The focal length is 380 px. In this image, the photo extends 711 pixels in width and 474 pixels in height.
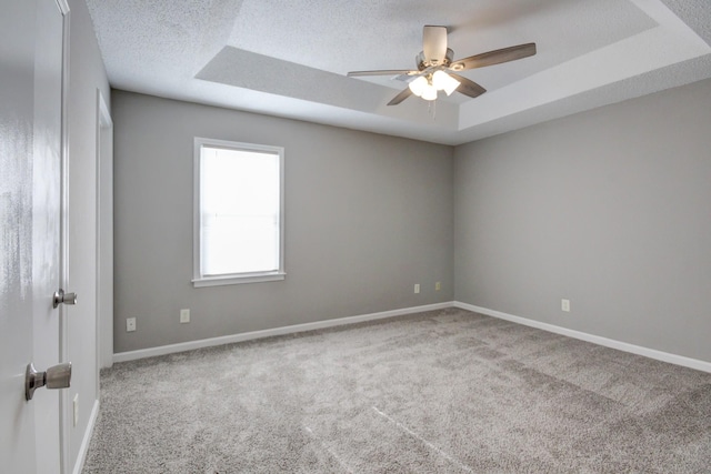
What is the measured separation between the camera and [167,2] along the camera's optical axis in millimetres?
2070

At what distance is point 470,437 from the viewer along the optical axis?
215cm

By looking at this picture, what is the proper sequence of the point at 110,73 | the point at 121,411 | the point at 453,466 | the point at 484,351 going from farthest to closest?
the point at 484,351 → the point at 110,73 → the point at 121,411 → the point at 453,466

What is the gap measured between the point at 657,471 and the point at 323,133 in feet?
12.8

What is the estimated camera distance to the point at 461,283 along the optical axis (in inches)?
213

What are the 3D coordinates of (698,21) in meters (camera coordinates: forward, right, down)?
(2.28, 2.07, -1.30)

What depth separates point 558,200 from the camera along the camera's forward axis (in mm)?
4195

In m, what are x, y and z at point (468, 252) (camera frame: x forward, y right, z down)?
(5.31, 1.59, 0.22)

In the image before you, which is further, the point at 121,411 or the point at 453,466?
the point at 121,411

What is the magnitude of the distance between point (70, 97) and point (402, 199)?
384cm

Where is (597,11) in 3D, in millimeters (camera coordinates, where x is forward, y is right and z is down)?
(2592, 1663, -1552)

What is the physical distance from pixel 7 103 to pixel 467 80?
2675 millimetres

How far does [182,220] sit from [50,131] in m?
2.47

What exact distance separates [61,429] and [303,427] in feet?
3.96

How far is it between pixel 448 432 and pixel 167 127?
11.1 feet

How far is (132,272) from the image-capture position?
132 inches

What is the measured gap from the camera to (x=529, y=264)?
4.50m

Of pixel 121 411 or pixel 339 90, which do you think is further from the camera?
pixel 339 90

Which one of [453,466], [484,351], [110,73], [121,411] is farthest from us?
[484,351]

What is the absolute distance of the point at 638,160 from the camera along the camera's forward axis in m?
3.52

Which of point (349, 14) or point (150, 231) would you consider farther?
point (150, 231)

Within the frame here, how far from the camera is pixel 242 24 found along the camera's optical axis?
2.75 meters

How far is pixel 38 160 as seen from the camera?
100 centimetres
